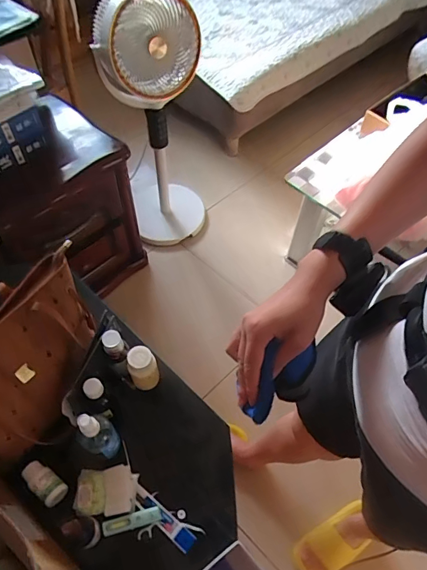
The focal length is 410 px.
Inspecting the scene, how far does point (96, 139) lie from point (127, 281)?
0.552 m

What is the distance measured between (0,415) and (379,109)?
1377mm

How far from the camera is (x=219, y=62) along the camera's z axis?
1.690 metres

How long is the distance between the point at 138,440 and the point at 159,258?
975mm

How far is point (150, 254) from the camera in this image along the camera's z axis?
158.3 centimetres

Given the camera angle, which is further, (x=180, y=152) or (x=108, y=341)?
(x=180, y=152)

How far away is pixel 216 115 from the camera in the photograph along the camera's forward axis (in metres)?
1.602

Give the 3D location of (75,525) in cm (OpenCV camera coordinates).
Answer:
(-19.8, 34.6, 56.8)

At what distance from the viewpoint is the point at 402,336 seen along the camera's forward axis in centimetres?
38.7

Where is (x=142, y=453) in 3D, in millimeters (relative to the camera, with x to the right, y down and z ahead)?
(-125, 298, 707)

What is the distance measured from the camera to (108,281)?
1.462 metres

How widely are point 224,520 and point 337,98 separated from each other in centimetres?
190.2

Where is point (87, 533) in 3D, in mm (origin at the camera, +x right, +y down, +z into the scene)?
(-183, 361, 572)

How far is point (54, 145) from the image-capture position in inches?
42.83

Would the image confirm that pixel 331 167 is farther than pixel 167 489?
Yes

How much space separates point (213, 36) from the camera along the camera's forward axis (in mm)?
1773

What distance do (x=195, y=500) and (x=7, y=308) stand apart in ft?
1.410

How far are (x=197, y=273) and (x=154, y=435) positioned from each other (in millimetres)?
1074

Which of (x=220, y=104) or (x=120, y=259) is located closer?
(x=120, y=259)

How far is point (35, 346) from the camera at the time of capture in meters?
0.642

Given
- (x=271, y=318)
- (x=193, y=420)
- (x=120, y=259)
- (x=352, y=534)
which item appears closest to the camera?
(x=271, y=318)

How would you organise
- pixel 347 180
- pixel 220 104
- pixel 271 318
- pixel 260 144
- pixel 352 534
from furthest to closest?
pixel 260 144 → pixel 220 104 → pixel 347 180 → pixel 352 534 → pixel 271 318

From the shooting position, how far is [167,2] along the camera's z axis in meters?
1.171
